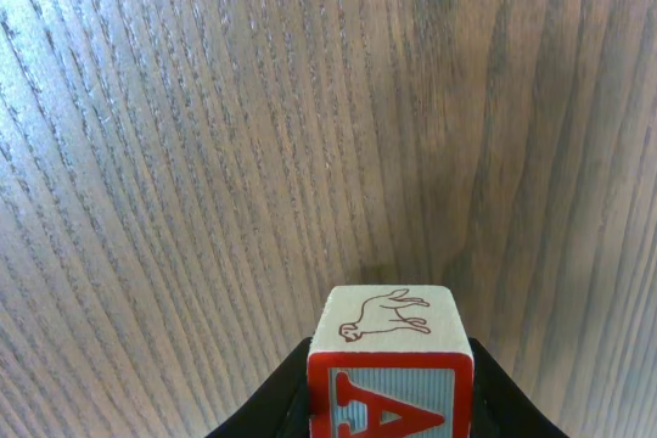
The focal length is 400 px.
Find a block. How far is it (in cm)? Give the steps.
Position in the image: (389, 357)
Edges: (308, 361), (472, 361)
Apparent size = 472 - 308 = 164 px
Actual size ≈ 2.9 cm
Depth = focal length * actual size / apparent size = 400 * 2.9 / 164 = 7.1 cm
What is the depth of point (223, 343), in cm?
11.2
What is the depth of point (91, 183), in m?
0.09
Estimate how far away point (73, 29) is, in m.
0.08
